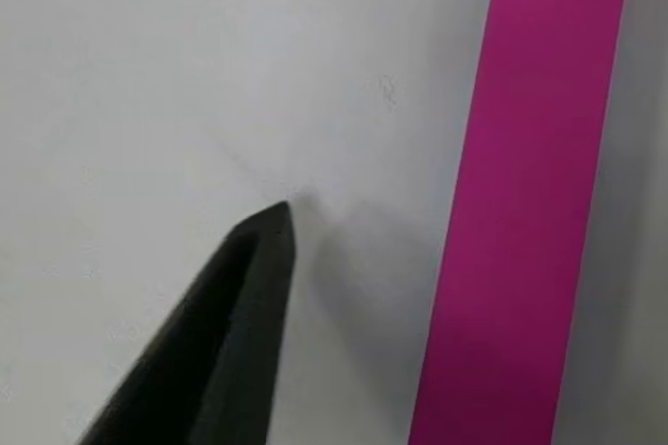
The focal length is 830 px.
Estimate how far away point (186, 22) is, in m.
0.143
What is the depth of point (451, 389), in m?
0.118
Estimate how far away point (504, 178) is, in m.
0.122
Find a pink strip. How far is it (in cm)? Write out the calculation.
Location: (510, 266)
Edges: (450, 229), (582, 254)
Size in pixels = √((582 − 450)² + (254 − 229)²) = 134 px
Physical size ≈ 2.0 cm
Depth = focal length × physical size ÷ size in pixels = 830 × 2.0 ÷ 134 = 12.4 cm
